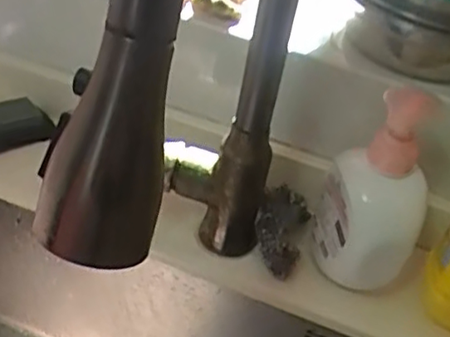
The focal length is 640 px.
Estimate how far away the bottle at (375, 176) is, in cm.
49.2
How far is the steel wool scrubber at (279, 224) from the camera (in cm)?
55.5
